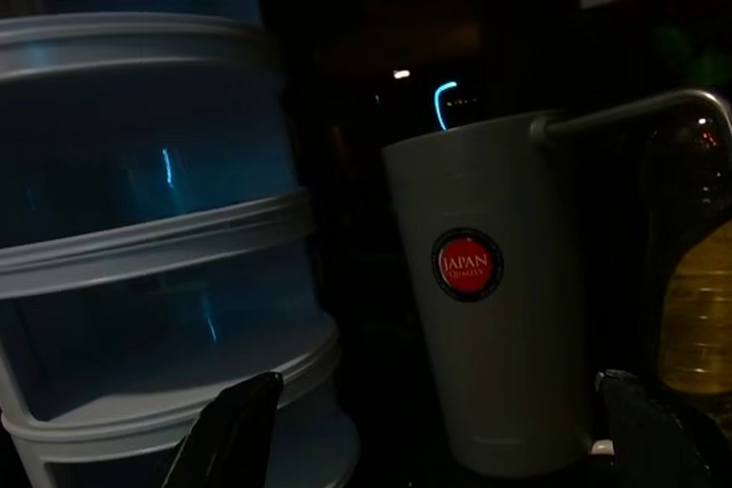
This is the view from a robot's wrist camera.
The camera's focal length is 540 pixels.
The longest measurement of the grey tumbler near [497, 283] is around 233 millimetres.
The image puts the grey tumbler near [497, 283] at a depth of 322 millimetres.
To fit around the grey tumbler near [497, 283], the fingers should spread 104 millimetres.
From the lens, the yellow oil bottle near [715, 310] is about 358 millimetres away.
